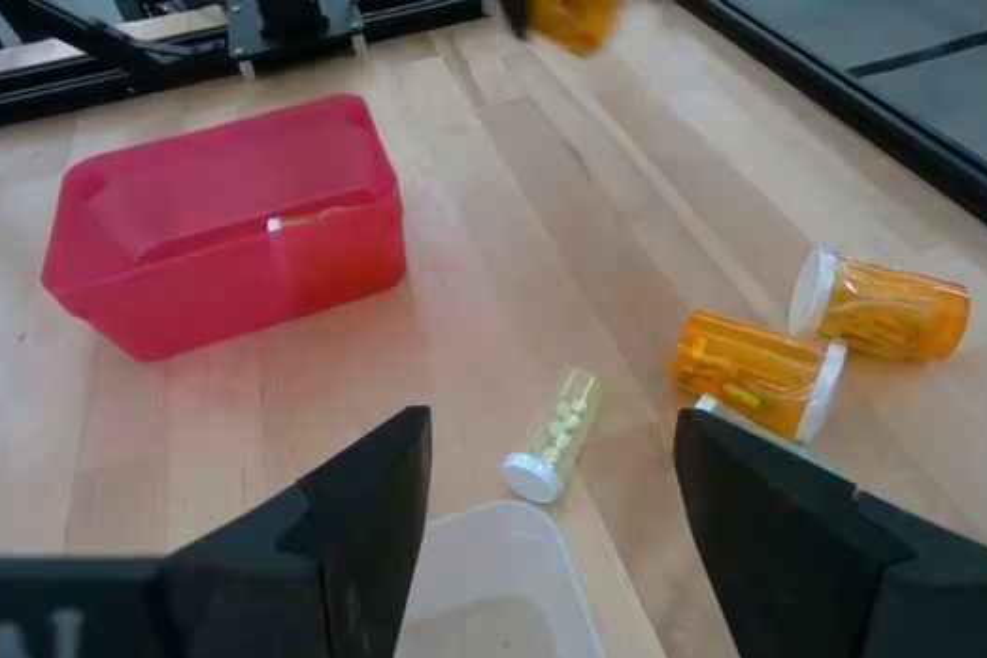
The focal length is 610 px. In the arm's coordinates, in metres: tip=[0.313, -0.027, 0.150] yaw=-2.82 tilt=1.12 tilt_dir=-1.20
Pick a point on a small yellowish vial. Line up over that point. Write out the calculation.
Small yellowish vial: at (552, 432)
Where the gripper would land: below the picture
Error right in the picture ≈ 0.000 m
Error up in the picture ≈ 0.101 m
Picture right, in the arm's axes = (cos(yaw), sin(yaw)) = (cos(-2.82), sin(-2.82)) = (-0.949, -0.316)
Picture up, in the arm's axes = (-sin(yaw), cos(yaw)) = (0.316, -0.949)
Move = error right × picture right + error up × picture up = 0.000 × (-0.949, -0.316) + 0.101 × (0.316, -0.949) = (0.032, -0.096) m
New position = tip + move = (0.313, -0.027) + (0.032, -0.096) = (0.345, -0.123) m
Distance to move = √(0.032² + (-0.096)²) = 0.101 m
Lined up before the move (within 0.02 m)? 0.101 ≥ 0.02, so no
